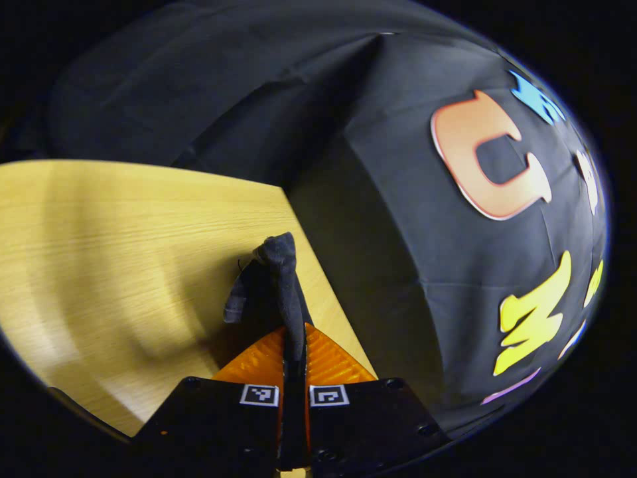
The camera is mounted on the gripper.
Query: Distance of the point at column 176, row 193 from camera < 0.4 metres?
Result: yes
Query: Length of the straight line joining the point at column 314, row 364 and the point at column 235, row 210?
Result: 22.1 centimetres
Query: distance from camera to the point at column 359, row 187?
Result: 35.0 centimetres
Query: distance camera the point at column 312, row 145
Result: 36.4 centimetres
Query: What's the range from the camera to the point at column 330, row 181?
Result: 37.0 centimetres
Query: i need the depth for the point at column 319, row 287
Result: 37.7 centimetres
